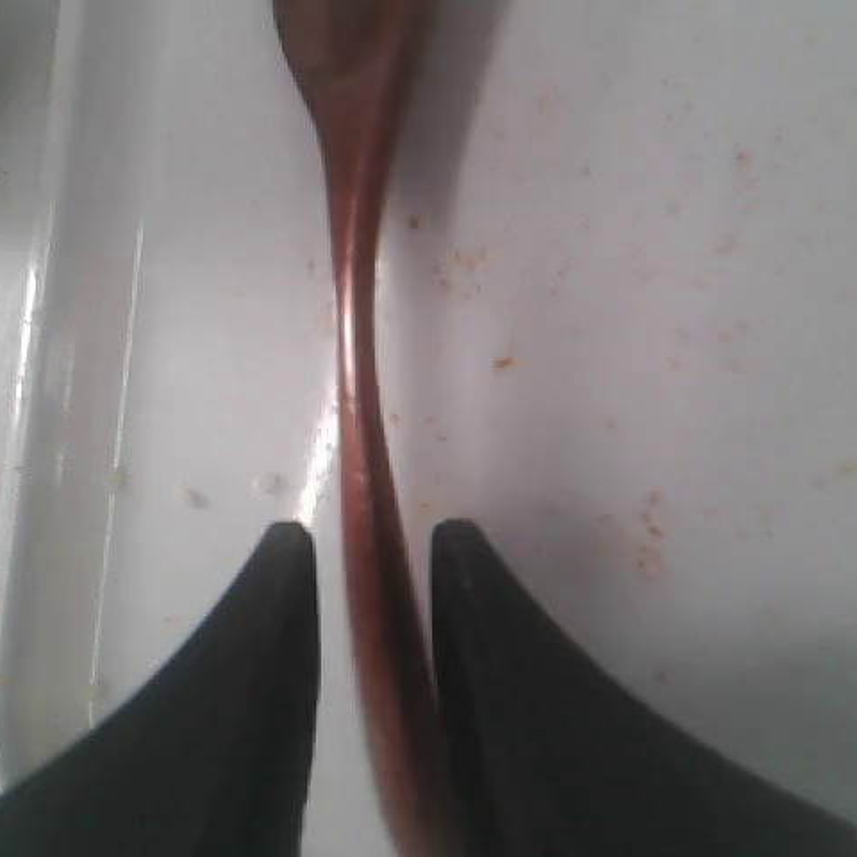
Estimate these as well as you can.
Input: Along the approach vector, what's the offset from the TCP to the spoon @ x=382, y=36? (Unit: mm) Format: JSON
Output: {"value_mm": 43}
